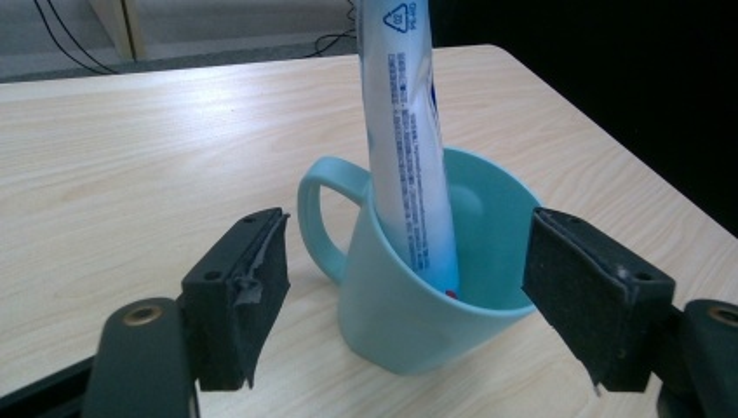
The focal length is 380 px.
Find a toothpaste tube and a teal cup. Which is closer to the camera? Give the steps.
Toothpaste tube: at (406, 148), depth ≈ 13.1 cm
Teal cup: at (411, 328), depth ≈ 15.5 cm
Depths: 13.1 < 15.5
Closer: toothpaste tube
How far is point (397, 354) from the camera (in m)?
0.185
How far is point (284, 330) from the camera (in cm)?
20.8
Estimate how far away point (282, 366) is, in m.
0.196
